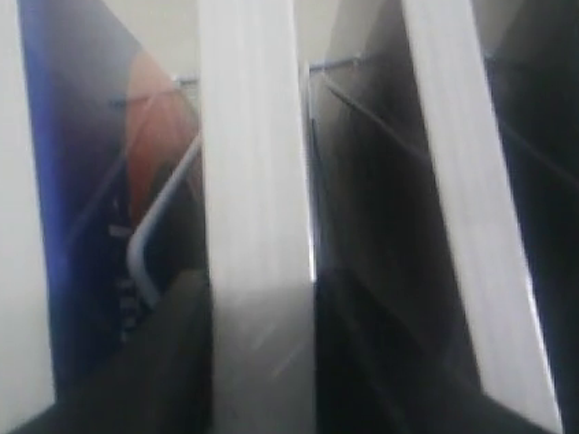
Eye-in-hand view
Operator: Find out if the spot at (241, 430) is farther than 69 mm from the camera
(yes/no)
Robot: Yes.
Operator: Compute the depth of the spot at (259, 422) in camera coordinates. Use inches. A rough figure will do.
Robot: 4 in.
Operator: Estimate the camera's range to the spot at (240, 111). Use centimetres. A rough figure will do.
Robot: 11 cm.
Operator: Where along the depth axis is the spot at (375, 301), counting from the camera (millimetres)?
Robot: 105 mm.
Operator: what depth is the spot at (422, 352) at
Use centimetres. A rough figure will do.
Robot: 9 cm.
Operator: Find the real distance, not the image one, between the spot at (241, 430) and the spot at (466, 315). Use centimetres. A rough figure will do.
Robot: 4 cm.
